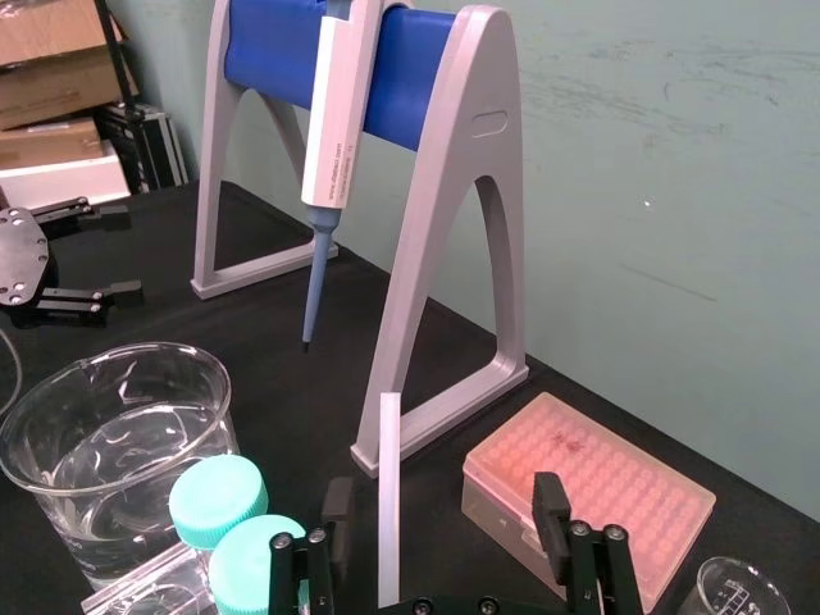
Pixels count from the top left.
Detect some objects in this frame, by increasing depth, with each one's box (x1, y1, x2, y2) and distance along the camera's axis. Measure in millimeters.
1. clear tube with turquoise cap: [209, 515, 308, 615]; 164 mm
2. clear tube with turquoise cap: [169, 455, 269, 566]; 187 mm
3. gray and blue pipette stand: [192, 0, 528, 477]; 241 mm
4. small glass beaker: [0, 342, 238, 589]; 258 mm
5. white and blue pipette: [301, 0, 393, 351]; 263 mm
6. pink pipette tip box: [463, 393, 716, 614]; 285 mm
7. cardboard box: [0, 0, 120, 129]; 1399 mm
8. cardboard box: [0, 119, 104, 169]; 1443 mm
9. cardboard box: [0, 141, 131, 211]; 1476 mm

